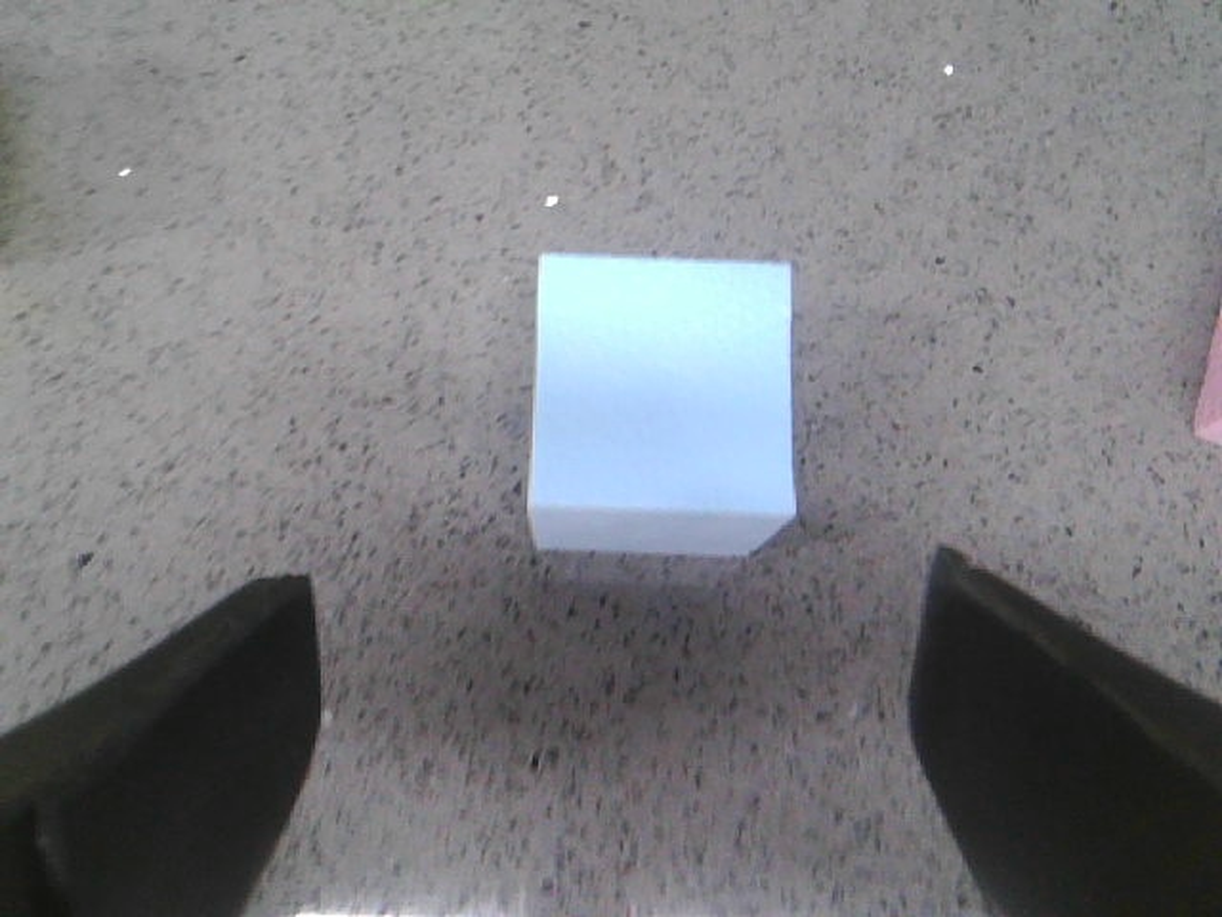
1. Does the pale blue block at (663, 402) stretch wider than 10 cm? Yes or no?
No.
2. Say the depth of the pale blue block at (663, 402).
About 21.1 cm.
